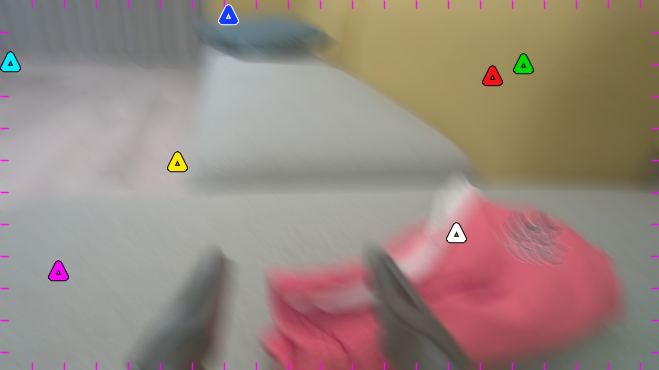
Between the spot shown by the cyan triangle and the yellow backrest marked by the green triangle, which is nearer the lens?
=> yellow backrest marked by the green triangle
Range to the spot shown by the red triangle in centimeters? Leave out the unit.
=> 77.2
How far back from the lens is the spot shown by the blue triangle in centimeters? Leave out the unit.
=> 262.7
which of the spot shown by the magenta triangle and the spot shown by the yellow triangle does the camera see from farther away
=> spot shown by the yellow triangle
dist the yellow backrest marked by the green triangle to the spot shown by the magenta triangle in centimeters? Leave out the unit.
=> 77.0
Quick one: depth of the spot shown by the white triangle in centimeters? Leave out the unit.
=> 31.6
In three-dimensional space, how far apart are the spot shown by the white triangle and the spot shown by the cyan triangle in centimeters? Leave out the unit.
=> 400.9
